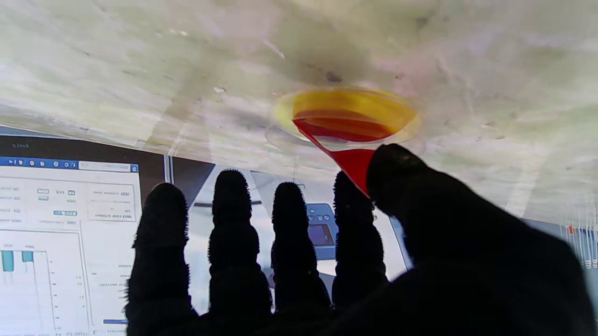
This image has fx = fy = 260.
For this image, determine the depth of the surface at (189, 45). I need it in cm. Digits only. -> 9
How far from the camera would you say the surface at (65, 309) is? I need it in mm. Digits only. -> 361
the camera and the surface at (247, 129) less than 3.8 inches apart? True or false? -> False
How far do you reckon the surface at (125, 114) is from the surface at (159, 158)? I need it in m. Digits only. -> 0.25
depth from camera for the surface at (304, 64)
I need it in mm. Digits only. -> 94
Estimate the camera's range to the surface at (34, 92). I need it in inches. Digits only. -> 7
